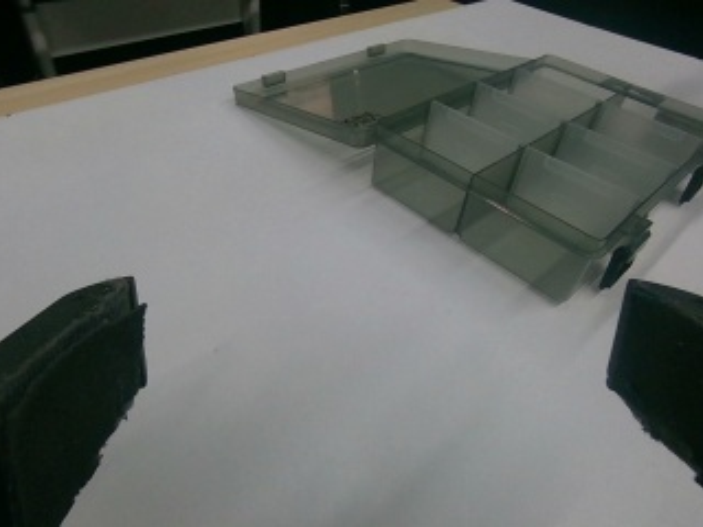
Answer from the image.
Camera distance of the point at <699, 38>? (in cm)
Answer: Around 62.1 centimeters.
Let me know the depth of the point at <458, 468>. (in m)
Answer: Around 0.170 meters.
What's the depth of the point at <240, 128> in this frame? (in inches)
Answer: Around 12.9 inches.
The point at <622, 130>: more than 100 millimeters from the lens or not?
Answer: Yes.
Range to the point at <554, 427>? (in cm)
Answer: Around 18.5 centimeters.
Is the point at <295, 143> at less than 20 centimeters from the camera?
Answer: No.
